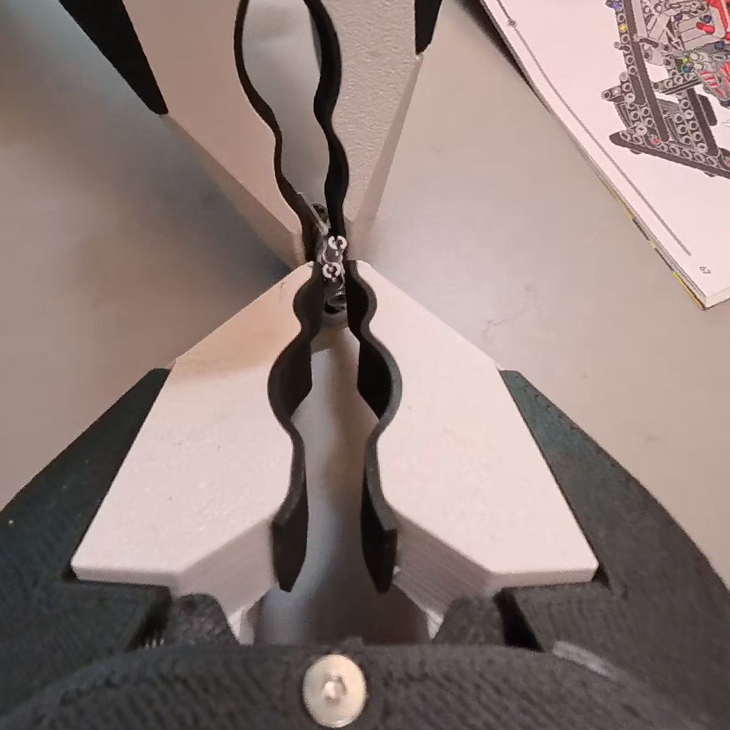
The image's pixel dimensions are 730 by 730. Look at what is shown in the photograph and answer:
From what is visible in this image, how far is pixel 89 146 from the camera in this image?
0.621ft

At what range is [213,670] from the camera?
0.053 metres

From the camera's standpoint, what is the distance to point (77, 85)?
197 millimetres

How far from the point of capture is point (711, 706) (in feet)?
0.191

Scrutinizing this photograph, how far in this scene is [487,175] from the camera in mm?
190

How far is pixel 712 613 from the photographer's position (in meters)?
0.066

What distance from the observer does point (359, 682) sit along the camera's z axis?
5.4cm
